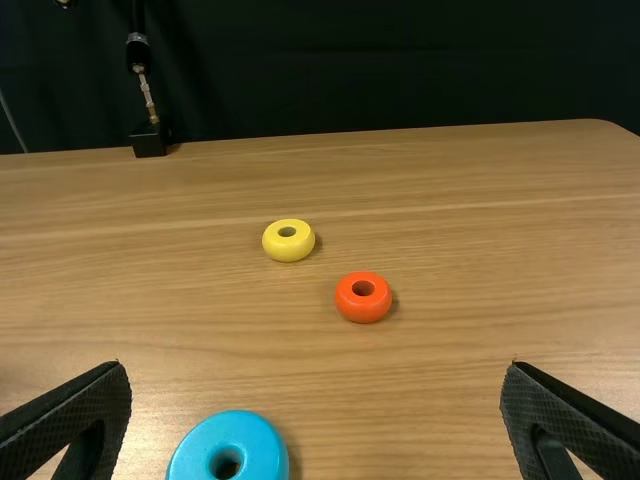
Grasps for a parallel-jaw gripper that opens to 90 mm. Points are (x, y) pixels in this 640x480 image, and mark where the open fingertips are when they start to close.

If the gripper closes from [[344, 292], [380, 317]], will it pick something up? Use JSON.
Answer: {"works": false, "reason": "too_narrow"}

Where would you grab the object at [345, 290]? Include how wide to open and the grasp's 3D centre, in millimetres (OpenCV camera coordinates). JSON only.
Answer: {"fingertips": [[322, 302], [404, 306]], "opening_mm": 64, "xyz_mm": [38, 49, 302]}

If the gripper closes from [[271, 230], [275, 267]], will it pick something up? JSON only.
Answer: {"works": true}

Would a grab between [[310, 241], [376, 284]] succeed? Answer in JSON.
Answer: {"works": false, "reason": "finger_hits_object"}

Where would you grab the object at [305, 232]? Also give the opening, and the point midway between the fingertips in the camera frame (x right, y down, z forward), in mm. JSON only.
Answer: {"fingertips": [[251, 251], [326, 242]], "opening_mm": 70, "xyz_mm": [-23, 5, 366]}

